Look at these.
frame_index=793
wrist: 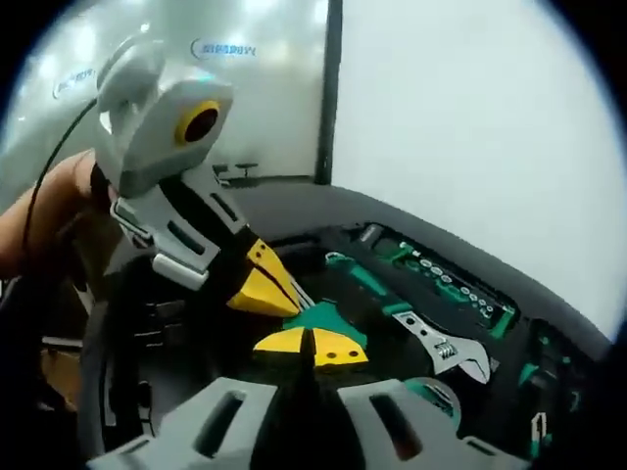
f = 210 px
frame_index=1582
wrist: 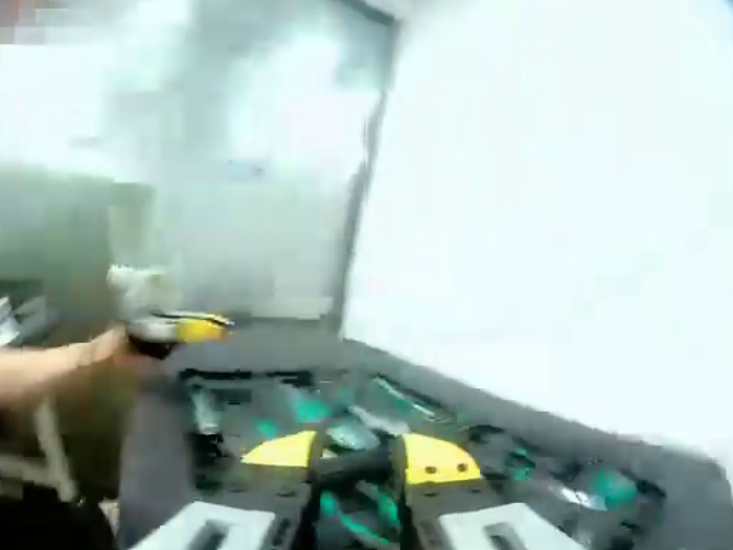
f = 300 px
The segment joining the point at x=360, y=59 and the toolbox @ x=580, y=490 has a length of 156.6 centimeters.
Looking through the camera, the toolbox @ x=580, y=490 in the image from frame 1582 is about 19.2 centimeters away.
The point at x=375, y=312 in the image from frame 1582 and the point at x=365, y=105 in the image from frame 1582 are 88.6 centimeters apart.
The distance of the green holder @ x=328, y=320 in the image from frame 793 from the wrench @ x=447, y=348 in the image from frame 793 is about 9.5 centimeters.
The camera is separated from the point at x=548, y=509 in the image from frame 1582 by 17.4 centimeters.
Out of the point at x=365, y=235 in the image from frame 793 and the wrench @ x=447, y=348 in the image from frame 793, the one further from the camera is the point at x=365, y=235 in the image from frame 793.
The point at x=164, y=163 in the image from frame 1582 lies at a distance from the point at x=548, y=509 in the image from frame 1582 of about 118.2 centimeters.
